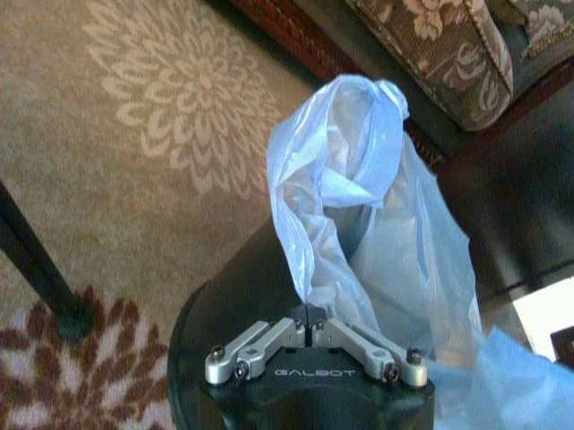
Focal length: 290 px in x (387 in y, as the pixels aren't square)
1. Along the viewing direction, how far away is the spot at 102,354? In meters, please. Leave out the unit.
0.346
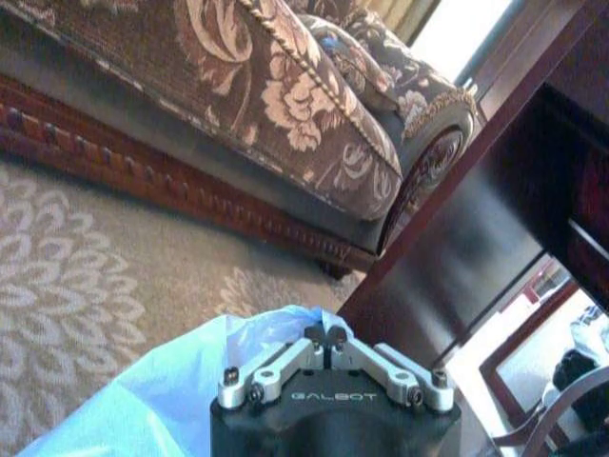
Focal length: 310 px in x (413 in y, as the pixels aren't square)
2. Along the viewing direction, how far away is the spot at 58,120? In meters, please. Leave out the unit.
0.494
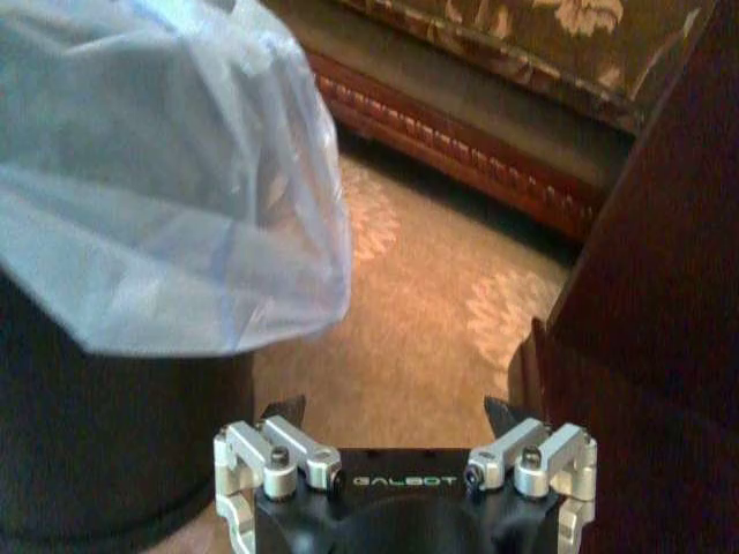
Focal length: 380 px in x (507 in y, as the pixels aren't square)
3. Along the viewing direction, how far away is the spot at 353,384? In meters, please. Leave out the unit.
0.440
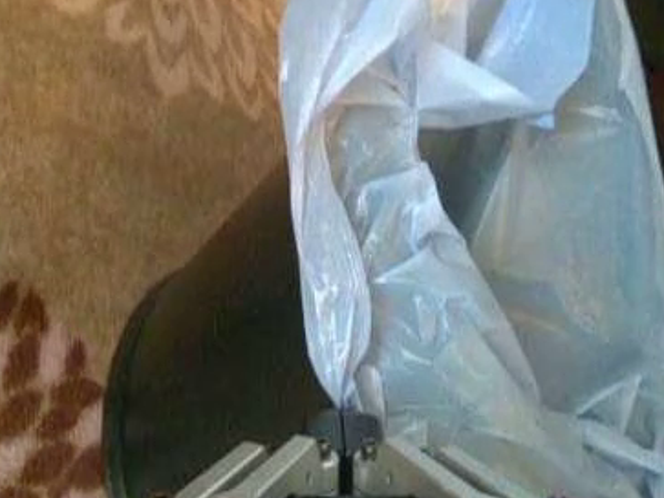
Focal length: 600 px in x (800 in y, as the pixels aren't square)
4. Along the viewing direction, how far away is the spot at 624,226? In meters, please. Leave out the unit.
0.301
